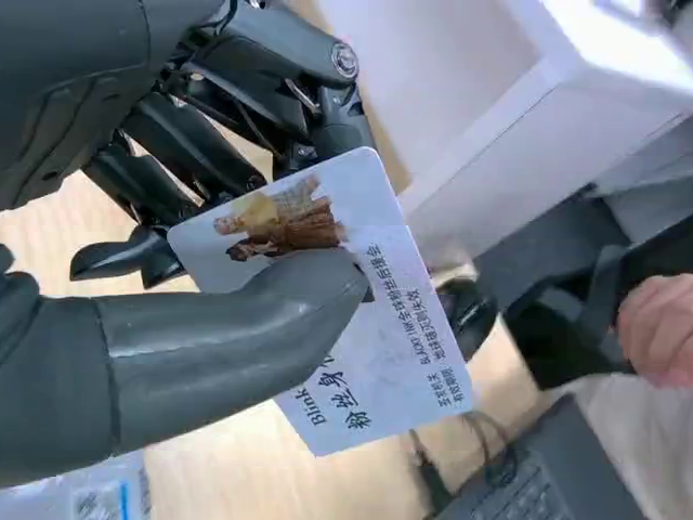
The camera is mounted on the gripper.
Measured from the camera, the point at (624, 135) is 12 inches away.
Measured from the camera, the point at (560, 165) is 12 inches away.
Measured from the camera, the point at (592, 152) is 12 inches away.
